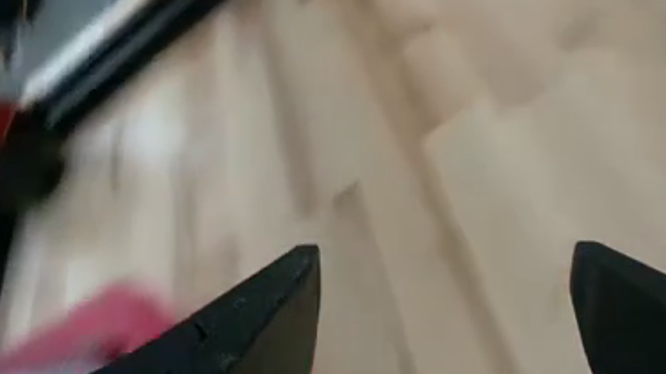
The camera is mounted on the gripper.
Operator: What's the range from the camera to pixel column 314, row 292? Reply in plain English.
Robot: The camera is 100mm from pixel column 314, row 292.
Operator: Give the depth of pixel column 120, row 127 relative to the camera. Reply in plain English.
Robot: Approximately 550mm.
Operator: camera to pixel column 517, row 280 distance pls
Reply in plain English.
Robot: The camera is 241mm from pixel column 517, row 280.
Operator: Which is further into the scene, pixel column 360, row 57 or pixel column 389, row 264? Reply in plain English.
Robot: Pixel column 360, row 57.
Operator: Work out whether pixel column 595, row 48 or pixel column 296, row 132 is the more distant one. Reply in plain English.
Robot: Pixel column 296, row 132 is further.
